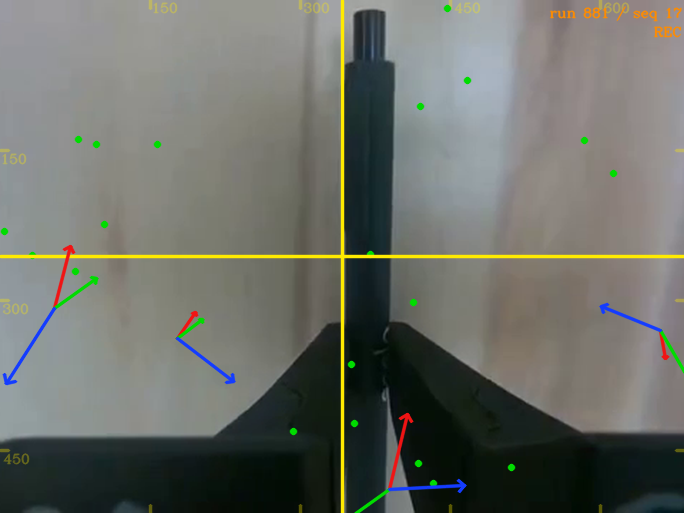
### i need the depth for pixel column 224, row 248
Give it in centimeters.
10.6cm

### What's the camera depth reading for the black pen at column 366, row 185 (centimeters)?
9.5cm

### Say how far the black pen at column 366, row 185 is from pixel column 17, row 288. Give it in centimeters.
8.5cm

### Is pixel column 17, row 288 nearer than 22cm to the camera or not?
Yes

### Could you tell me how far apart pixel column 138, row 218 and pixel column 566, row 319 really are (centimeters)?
10.4cm

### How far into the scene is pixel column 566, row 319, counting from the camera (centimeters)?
11.3cm

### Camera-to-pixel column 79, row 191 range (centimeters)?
10.2cm

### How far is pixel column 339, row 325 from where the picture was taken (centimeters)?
10.4cm

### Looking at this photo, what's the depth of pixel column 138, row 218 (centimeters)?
10.3cm

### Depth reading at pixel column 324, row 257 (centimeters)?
10.7cm

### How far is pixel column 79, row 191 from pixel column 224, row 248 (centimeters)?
3.5cm

